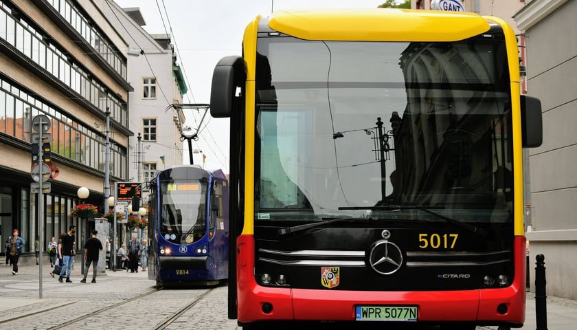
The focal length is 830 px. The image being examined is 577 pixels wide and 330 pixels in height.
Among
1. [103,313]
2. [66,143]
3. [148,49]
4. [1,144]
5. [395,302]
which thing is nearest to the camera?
[395,302]

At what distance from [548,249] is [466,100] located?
9.90 metres

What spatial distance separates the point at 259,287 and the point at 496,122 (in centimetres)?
266

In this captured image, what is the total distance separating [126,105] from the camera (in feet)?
211

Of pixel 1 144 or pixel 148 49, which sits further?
pixel 148 49

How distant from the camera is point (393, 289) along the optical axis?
7309 millimetres

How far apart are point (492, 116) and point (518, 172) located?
57cm

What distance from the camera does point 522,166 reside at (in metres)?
7.82

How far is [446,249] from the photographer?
7414 mm

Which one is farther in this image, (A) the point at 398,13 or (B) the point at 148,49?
(B) the point at 148,49

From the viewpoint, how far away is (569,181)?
15.8 m

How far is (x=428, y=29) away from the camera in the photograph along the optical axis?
7.87 metres

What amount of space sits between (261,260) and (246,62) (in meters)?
1.86

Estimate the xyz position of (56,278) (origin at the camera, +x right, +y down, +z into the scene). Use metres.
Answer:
(-8.39, 4.12, 30.03)

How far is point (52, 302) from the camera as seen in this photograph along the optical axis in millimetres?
17078

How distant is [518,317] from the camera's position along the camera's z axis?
7.44 metres

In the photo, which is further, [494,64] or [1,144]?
[1,144]

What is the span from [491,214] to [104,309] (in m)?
9.53

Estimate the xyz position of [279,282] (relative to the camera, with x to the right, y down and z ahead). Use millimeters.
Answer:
(-83, 1049, 7426)

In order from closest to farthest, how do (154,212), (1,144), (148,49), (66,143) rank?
(154,212) → (1,144) → (66,143) → (148,49)

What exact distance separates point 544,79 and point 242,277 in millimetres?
11326

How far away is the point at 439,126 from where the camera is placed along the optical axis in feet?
25.0

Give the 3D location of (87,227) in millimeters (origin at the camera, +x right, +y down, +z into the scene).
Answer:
(-13627, 4216, 56250)
